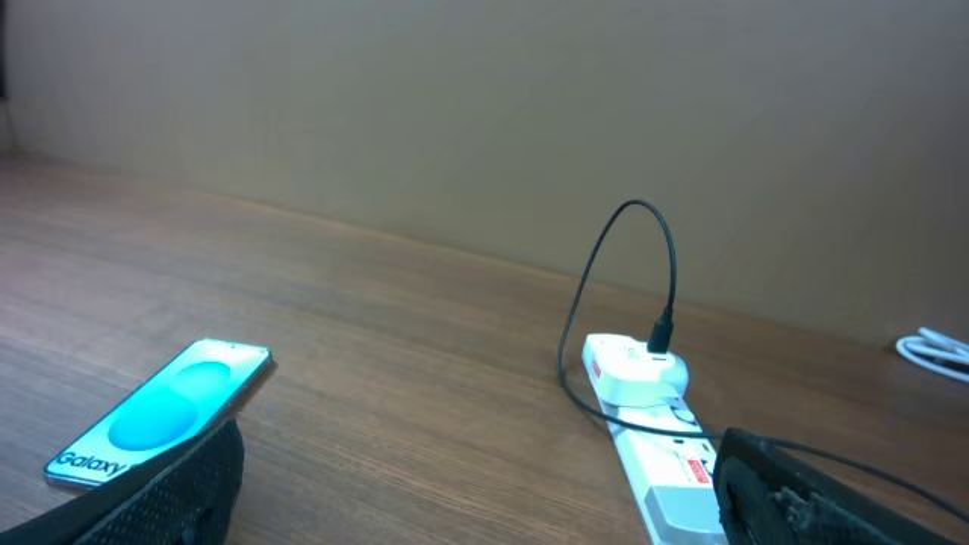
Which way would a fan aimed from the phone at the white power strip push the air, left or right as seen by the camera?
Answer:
Right.
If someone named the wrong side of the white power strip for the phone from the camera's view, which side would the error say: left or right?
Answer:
Right.
